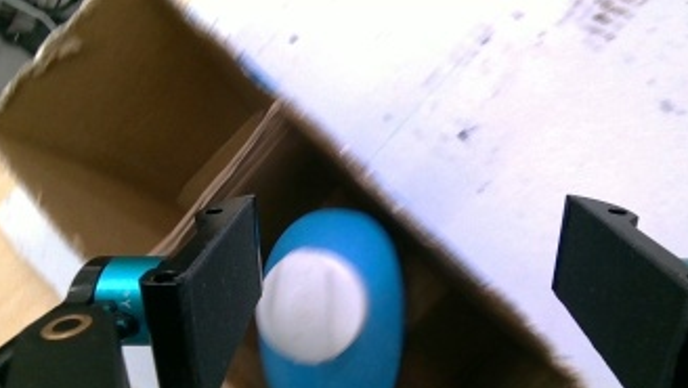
What's the camera's distance to pixel (99, 240) (cm)? Roughly is fine.
19 centimetres
Along the viewing direction, how far away is pixel (435, 61) (cm)? Roughly is fine.
34 centimetres
Check which of pixel (269, 149) and pixel (363, 126) is farther from the camera.
Pixel (363, 126)
Along the viewing direction, how far away is pixel (680, 40) (cm)? Roughly is fine.
32 centimetres
So how far away from us is pixel (401, 143) in this picture (cm)? Roughly is fine.
34 centimetres
How far away from the viewer does pixel (290, 32) sit (cm)? Roughly is fine.
37 centimetres
